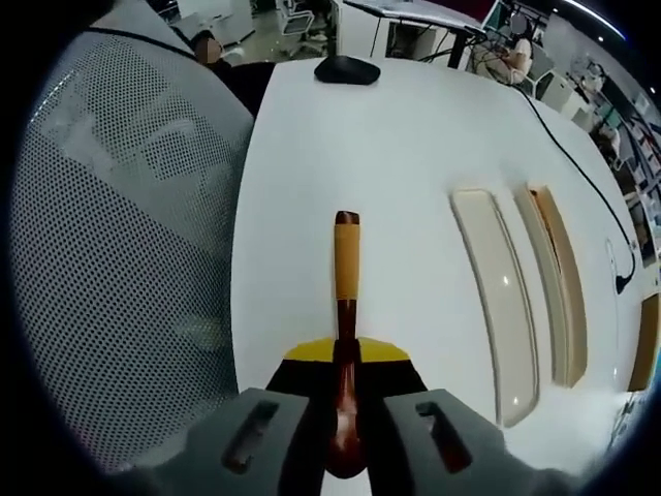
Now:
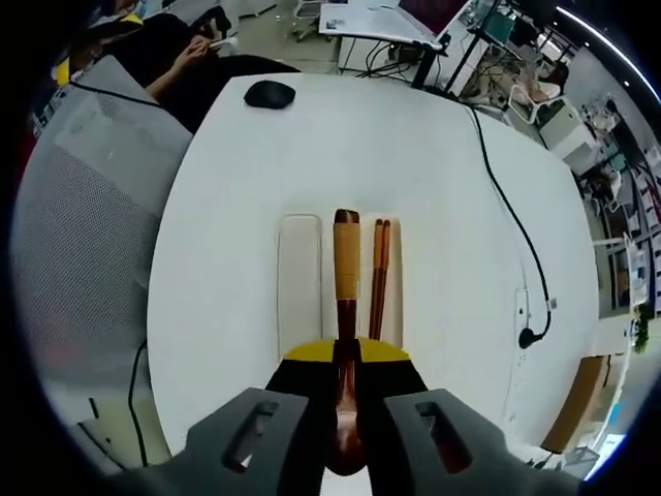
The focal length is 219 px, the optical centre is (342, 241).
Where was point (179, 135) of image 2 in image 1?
[236, 114]
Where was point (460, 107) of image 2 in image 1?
[507, 87]
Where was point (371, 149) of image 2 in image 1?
[481, 123]
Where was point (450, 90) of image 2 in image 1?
hidden
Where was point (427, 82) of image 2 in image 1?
hidden
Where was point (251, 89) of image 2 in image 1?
[320, 67]
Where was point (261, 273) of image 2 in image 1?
[457, 270]
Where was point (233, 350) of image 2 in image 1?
hidden
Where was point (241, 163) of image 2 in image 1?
[356, 136]
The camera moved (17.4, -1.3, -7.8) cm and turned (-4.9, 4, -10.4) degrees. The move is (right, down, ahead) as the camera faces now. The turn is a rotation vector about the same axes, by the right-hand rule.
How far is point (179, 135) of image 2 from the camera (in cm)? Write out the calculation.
Same point in image 1: (236, 114)
Lens distortion: too large to triangulate
Depth by eye ≈ 27.1 cm
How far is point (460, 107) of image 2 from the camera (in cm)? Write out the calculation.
Same point in image 1: (507, 87)
Lens distortion: too large to triangulate
Depth by eye ≈ 40.6 cm
